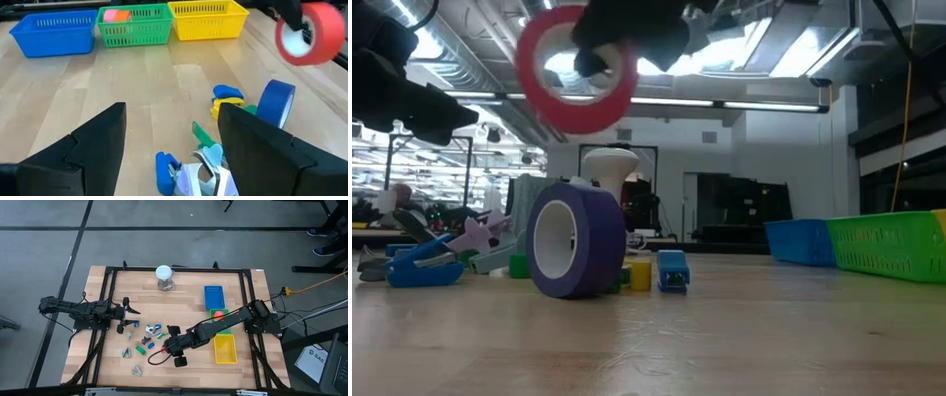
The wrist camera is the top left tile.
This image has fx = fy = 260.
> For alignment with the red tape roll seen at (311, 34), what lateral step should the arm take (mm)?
right 146 millimeters
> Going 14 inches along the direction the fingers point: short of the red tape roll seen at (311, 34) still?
no
